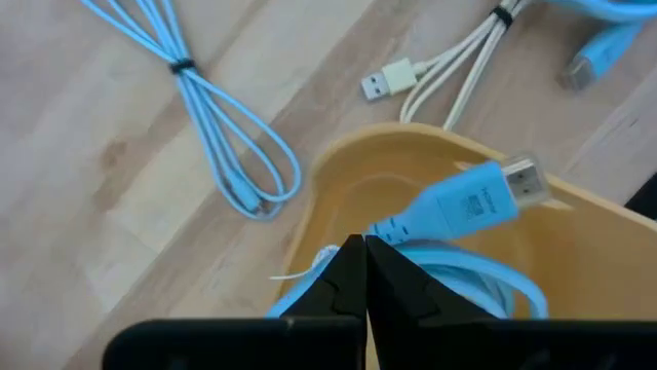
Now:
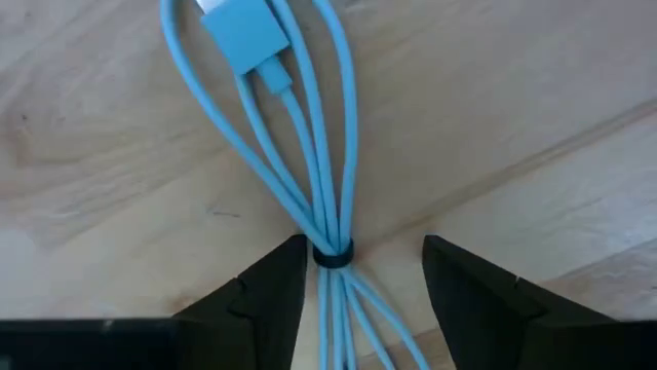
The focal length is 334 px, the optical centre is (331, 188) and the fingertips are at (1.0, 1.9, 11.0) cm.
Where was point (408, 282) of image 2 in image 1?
[243, 84]
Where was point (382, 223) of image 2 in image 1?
[209, 49]
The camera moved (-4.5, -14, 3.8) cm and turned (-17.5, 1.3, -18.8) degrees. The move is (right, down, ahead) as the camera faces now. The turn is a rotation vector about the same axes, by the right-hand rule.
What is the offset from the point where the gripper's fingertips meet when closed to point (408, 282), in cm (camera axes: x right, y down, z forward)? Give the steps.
Match in image 1: (243, 84)
Lens distortion: small
Corrected for the turn = (243, 84) rotated by (17.5, -1.3, 18.8) degrees = (283, -74)
Shift in y = -74 - 282 = -356 px
Pixels from centre = -74 - 188 = -262 px
Depth = (focal length × move down - pixels from centre × move ahead) / shift = (334 × (-14) - (-262) × 3.8) / (-356) = (-4676 - (-995.6)) / (-356) = -3680.4 / (-356) = 10.3 cm
Right of the camera = (x - centre x) × depth / focal length = (408 - 331) × 10.3 / 334 = 2.4 cm
Down from the camera = (y - centre y) × depth / focal length = (282 - 188) × 10.3 / 334 = 2.9 cm
From the fingertips = (right, down, depth) - fingertips = (2.4, 2.9, 10.3) - (1.0, 1.9, 11.0) = (1.4, 1.0, -0.7) cm
Is that point where the fingertips would close? yes
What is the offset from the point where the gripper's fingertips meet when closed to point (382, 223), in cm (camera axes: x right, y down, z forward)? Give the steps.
Match in image 1: (209, 49)
Lens distortion: small
Corrected for the turn = (209, 49) rotated by (17.5, -1.3, 18.8) degrees = (254, -139)
Shift in y = -139 - 223 = -362 px
Pixels from centre = -139 - 188 = -327 px
Depth = (focal length × move down - pixels from centre × move ahead) / shift = (334 × (-14) - (-327) × 3.8) / (-362) = (-4676 - (-1242.6)) / (-362) = -3433.4 / (-362) = 9.5 cm
Right of the camera = (x - centre x) × depth / focal length = (382 - 331) × 9.5 / 334 = 1.5 cm
Down from the camera = (y - centre y) × depth / focal length = (223 - 188) × 9.5 / 334 = 1.0 cm
From the fingertips = (right, down, depth) - fingertips = (1.5, 1.0, 9.5) - (1.0, 1.9, 11.0) = (0.5, -0.9, -1.5) cm
Is that point where the fingertips would close? maybe
